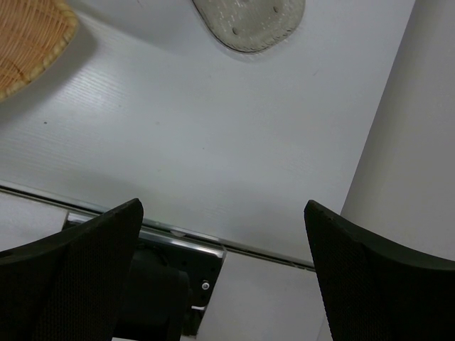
1. Measured only along the gripper's pointing direction, how far away from the fingertips is the woven plate at (37, 28), in meters? A rough figure will do.
0.20
2. Give the horizontal offset in the image from the fingertips to the woven plate at (37, 28). [meters] A rough figure will do.
0.19 to the left
